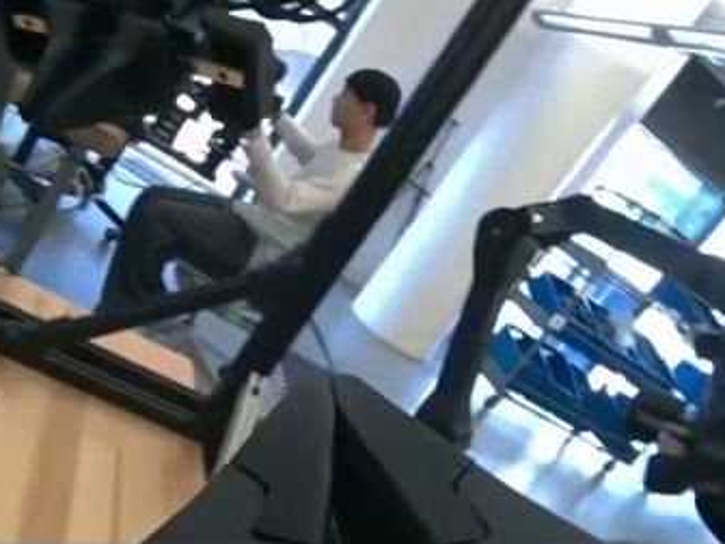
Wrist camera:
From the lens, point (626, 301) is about 489 centimetres away.
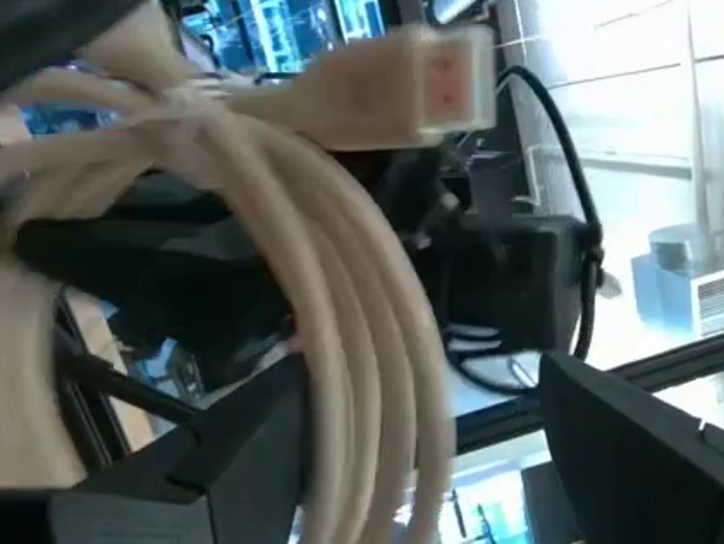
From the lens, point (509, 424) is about 64 centimetres away.
